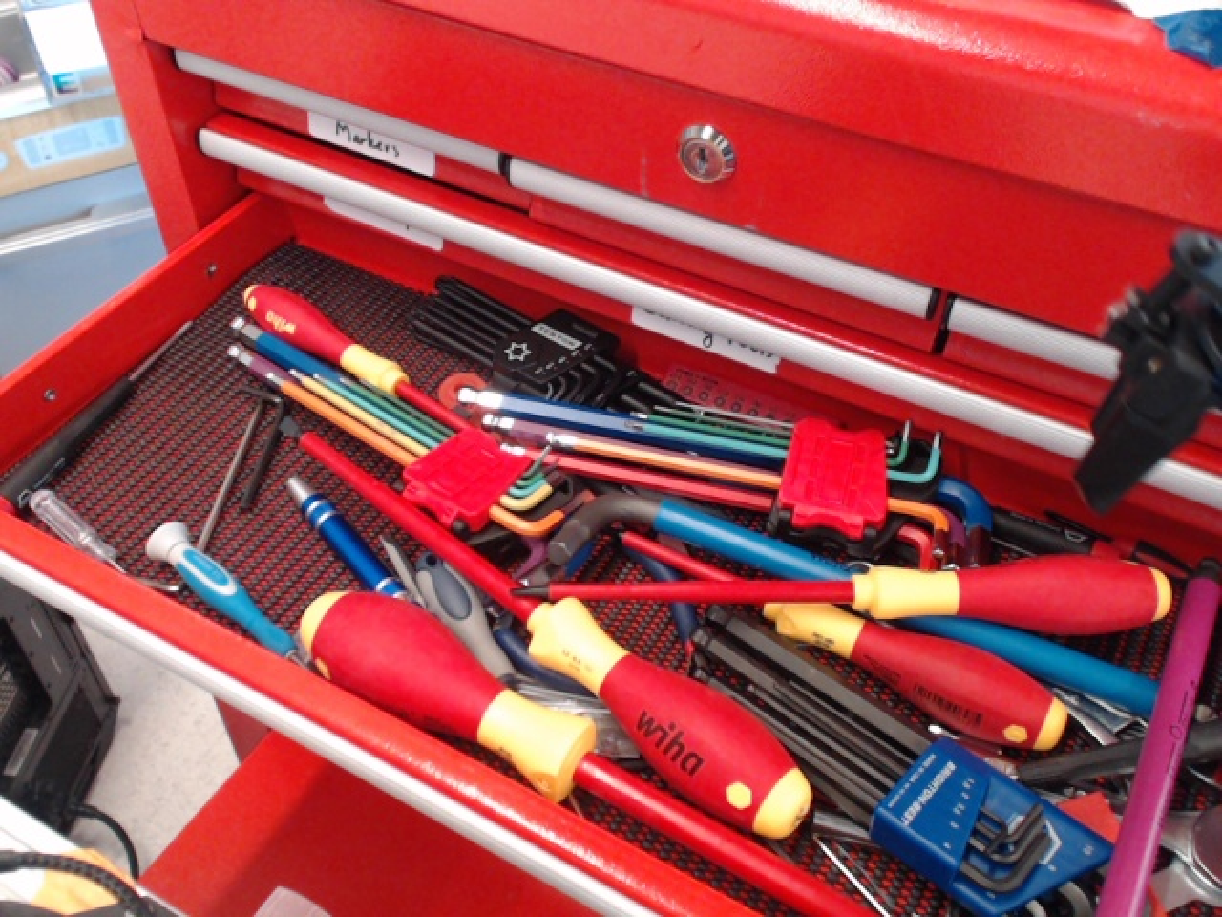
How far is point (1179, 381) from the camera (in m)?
0.244
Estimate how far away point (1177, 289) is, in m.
0.243
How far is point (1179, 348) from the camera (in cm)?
24.3
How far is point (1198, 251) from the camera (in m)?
0.239
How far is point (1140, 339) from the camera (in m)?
0.253
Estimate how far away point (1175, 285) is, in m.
0.243
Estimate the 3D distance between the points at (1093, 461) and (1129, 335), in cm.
3.3
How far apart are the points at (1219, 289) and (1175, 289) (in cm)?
1.0
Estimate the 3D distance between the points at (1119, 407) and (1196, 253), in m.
0.037
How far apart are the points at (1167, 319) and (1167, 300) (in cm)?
0.8
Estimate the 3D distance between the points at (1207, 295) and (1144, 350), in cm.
2.1
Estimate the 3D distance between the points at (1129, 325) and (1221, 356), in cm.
1.9
